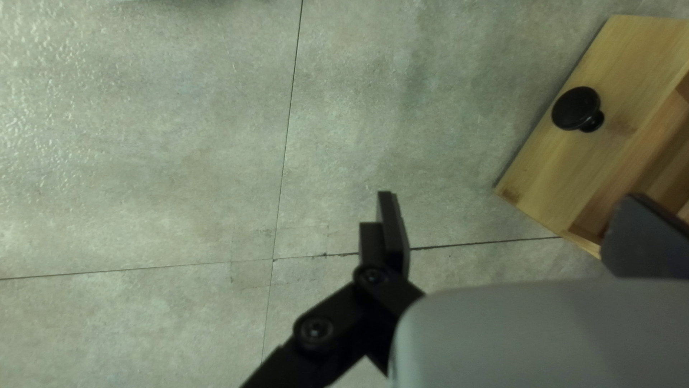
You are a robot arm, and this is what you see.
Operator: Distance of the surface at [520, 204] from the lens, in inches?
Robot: roughly 11.7 inches
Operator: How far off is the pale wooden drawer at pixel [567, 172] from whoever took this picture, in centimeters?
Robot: roughly 27.4 centimeters
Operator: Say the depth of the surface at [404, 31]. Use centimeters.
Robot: roughly 23.8 centimeters
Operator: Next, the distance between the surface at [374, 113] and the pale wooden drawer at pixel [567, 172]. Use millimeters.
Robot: roughly 145 millimeters
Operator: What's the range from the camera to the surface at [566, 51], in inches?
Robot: roughly 11.5 inches
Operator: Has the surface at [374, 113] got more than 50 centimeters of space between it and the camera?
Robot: no
